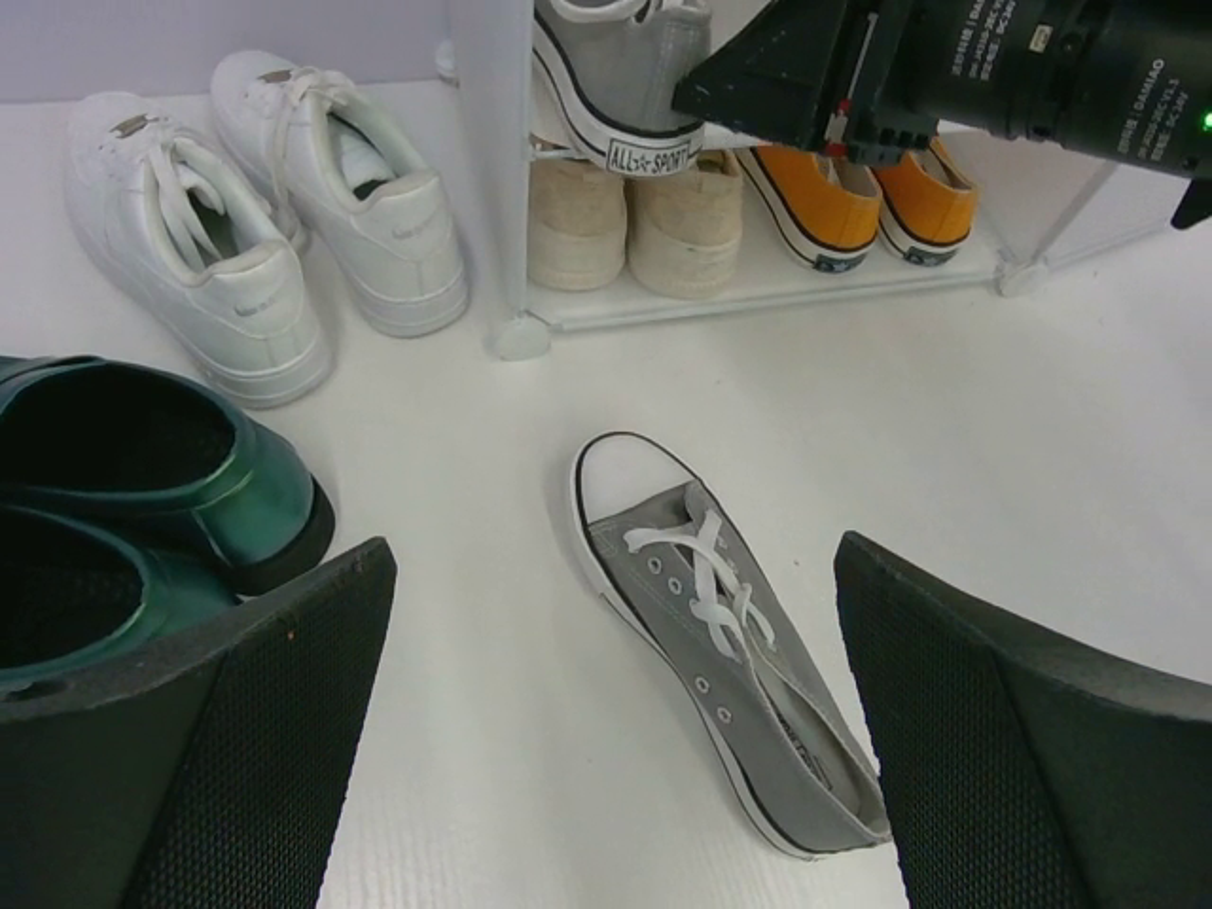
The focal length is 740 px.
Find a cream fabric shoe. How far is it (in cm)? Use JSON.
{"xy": [684, 241], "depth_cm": 49.3}
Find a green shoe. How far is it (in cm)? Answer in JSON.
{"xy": [86, 595], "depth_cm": 35.5}
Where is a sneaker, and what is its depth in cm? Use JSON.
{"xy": [175, 226], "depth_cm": 40.9}
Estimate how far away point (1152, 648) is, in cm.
45.3
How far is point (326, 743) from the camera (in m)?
0.115
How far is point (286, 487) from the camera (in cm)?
36.8
